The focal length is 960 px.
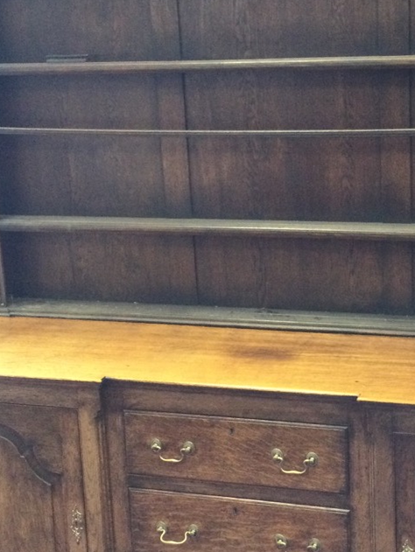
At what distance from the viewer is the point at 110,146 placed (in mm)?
2580

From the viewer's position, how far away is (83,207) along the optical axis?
8.70 ft

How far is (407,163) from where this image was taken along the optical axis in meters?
2.31

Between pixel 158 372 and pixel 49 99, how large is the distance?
869mm

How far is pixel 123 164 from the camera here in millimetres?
2582

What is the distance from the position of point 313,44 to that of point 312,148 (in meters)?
0.25

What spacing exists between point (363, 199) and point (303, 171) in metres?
0.17

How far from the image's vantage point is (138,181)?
2.58 metres

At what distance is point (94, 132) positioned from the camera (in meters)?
2.46

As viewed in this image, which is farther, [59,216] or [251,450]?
[59,216]

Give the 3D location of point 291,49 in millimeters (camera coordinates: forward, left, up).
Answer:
(2350, -205, 558)

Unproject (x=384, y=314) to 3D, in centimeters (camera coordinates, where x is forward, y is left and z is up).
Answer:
(241, -45, -10)

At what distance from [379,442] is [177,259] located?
33.0 inches

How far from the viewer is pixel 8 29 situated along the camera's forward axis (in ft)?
8.56

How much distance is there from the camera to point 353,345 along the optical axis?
7.42 ft

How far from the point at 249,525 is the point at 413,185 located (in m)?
0.89

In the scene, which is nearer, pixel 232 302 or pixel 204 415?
pixel 204 415

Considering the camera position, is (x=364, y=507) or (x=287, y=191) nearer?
(x=364, y=507)

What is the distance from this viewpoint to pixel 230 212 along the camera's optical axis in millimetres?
2510

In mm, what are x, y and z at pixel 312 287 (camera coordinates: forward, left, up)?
(2472, -270, -29)

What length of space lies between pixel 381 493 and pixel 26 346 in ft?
3.11
